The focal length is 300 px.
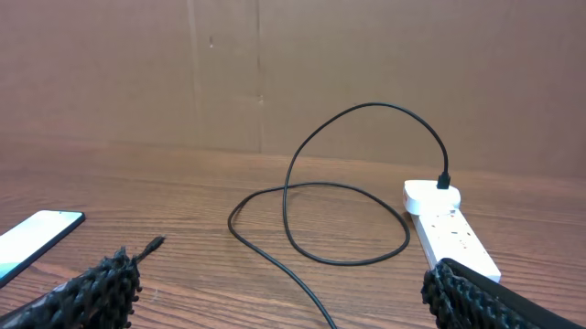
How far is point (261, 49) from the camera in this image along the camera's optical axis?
58.4 cm

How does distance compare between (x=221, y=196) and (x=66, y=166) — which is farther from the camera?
(x=66, y=166)

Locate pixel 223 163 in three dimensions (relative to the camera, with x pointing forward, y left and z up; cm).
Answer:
(61.2, 13.7, 0.0)

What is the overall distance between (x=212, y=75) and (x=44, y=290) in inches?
17.83

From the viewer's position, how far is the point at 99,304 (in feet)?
0.24

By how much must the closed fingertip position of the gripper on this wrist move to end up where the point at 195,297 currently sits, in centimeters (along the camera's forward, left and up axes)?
(21.4, 9.9, -10.6)

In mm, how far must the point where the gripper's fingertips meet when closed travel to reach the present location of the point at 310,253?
285

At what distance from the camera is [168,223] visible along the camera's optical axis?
1.394ft

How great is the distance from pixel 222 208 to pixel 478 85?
1.638ft

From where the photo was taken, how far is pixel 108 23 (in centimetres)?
61.6

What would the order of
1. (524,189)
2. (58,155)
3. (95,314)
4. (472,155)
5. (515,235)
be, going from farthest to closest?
(58,155) → (472,155) → (524,189) → (515,235) → (95,314)

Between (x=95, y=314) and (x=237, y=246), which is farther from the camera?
(x=237, y=246)

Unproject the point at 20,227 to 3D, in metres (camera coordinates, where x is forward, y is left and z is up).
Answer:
(0.402, 0.368, -0.087)

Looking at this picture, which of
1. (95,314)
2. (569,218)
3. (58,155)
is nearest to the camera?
(95,314)

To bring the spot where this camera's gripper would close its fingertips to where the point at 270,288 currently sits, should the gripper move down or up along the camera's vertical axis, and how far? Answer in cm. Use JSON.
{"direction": "down", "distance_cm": 10.0}

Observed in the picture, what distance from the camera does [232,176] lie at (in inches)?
21.90

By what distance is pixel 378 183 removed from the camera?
0.53 meters

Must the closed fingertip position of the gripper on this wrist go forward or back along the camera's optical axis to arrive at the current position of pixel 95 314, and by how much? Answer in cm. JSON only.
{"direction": "back", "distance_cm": 2.1}

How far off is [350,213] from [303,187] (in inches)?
4.03

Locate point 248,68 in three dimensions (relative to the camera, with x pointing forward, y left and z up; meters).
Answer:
(0.601, 0.084, 0.193)

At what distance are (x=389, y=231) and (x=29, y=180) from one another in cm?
63.3

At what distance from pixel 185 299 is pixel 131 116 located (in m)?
0.52

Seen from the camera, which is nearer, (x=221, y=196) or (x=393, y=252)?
(x=393, y=252)

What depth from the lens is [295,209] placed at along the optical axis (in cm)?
45.8

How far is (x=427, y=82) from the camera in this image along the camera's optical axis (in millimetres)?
550

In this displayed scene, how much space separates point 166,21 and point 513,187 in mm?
730

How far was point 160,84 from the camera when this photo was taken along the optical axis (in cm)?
64.6
